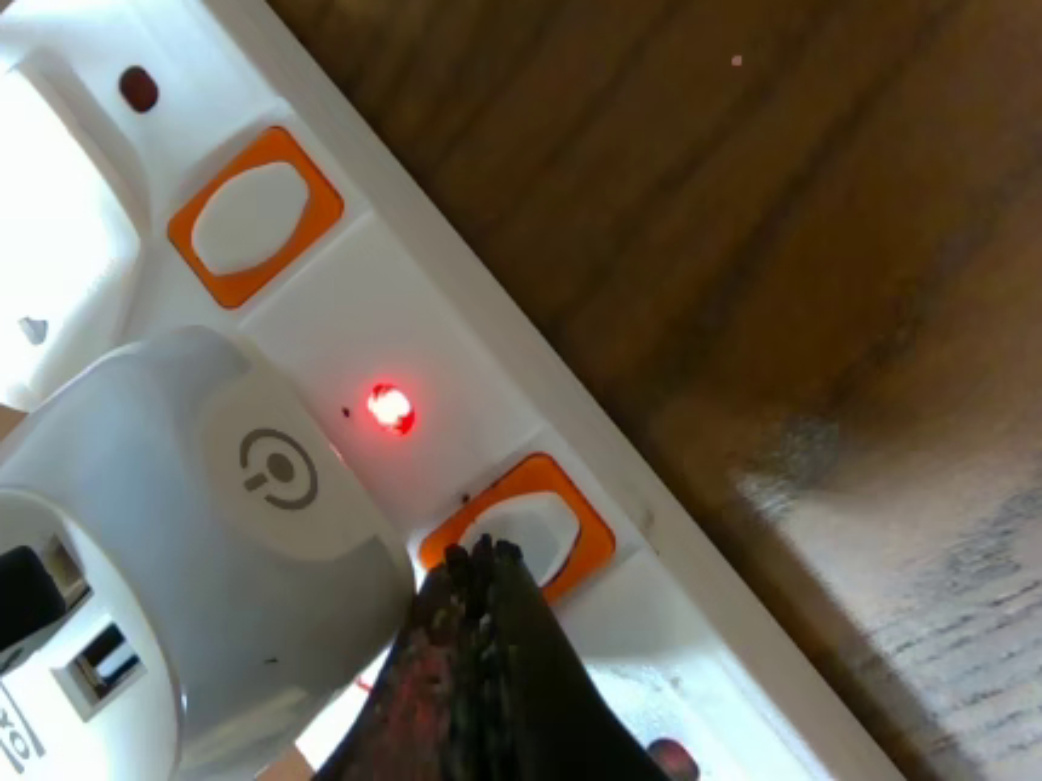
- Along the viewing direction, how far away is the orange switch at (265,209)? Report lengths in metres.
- 0.104 metres
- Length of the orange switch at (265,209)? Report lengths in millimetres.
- 22 millimetres
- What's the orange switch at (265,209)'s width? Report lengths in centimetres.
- 1.5 centimetres
